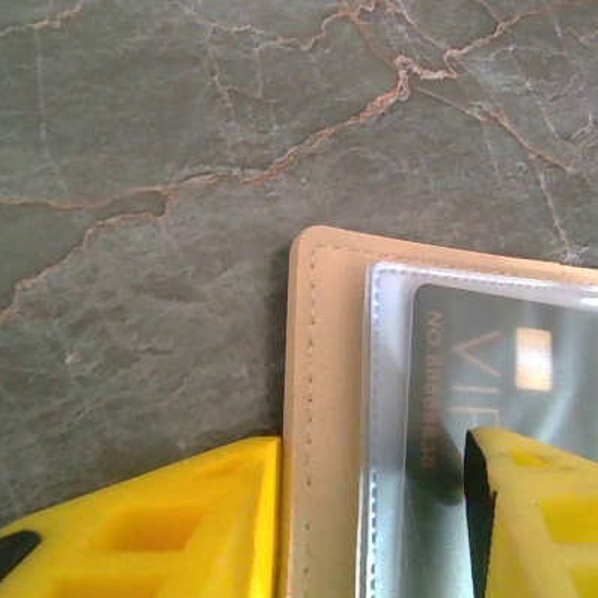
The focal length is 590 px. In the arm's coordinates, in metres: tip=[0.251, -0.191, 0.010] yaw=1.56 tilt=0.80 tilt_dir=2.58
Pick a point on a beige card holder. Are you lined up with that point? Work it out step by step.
Beige card holder: pixel (332, 259)
Spot straight below the gripper: (384, 461)
Error right in the picture ≈ -0.007 m
Error up in the picture ≈ 0.032 m
Picture right, in the arm's axes = (cos(yaw), sin(yaw)) = (cos(1.56), sin(1.56)) = (0.011, 1.000)
Picture up, in the arm's axes = (-sin(yaw), cos(yaw)) = (-1.000, 0.011)
Move = error right · picture right + error up · picture up = -0.007 · (0.011, 1.000) + 0.032 · (-1.000, 0.011) = (-0.032, -0.007) m
Goal = tip + move = (0.251, -0.191) + (-0.032, -0.007) = (0.219, -0.198) m
Length of the move = √((-0.032)² + (-0.007)²) = 0.033 m
Lined up (within 0.02 m)? 0.033 ≥ 0.02, so no
